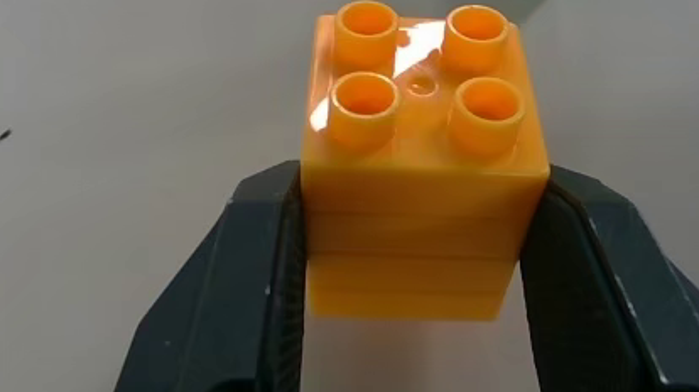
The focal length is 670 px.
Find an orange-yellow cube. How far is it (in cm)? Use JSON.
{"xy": [422, 154], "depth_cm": 8.6}
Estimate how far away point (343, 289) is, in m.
0.103
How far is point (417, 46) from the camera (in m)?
0.102
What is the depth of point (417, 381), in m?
0.096
